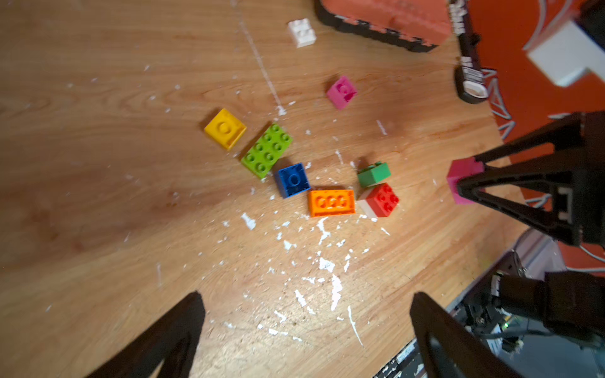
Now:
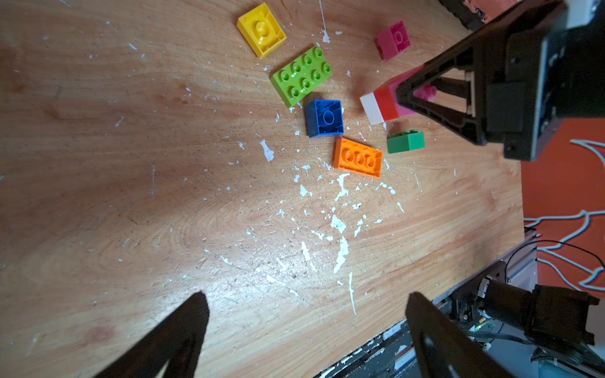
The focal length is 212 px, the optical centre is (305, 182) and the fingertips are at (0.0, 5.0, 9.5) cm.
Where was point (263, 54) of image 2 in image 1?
[230, 146]
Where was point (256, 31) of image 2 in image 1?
[220, 131]
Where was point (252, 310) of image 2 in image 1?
[261, 364]
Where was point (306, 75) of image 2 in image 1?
[268, 150]
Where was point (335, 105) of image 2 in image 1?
[298, 167]
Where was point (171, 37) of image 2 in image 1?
[156, 159]
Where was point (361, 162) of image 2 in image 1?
[335, 204]
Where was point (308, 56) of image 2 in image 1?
[267, 134]
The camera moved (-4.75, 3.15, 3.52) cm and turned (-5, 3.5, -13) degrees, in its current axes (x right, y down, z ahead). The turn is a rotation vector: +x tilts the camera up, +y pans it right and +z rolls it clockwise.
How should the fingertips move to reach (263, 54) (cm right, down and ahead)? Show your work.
Match in image 1: (230, 146)
Lens distortion: small, but non-square pixels can throw off triangulation
Depth by eye: about 18.8 cm
Right of the camera: about -3.8 cm
Down from the camera: about -10.7 cm
From the fingertips = (right, down, depth) - fingertips = (-3.8, -10.7, 18.8) - (0.0, 5.0, 9.5) = (-3.8, -15.7, 9.3) cm
Between the fingers? no
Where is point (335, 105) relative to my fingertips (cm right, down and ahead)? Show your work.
Match in image 1: (298, 167)
Lens distortion: small
Without the rotation = (298, 167) rotated by (5, -3.5, 13) degrees = (291, 146)
Parallax in x = 291 - 335 = -44 px
Pixels from centre = 291 - 305 = -14 px
Depth = (focal length * move right - pixels from centre * move ahead) / parallax = (212 * (-4.75) - (-14) * 3.52) / (-44) = (-1007 - (-49.28)) / (-44) = -957.72 / (-44) = 21.8 cm
Right of the camera: about 3.1 cm
Down from the camera: about -7.5 cm
From the fingertips = (right, down, depth) - fingertips = (3.1, -7.5, 21.8) - (0.0, 5.0, 9.5) = (3.1, -12.5, 12.3) cm
Between the fingers? no
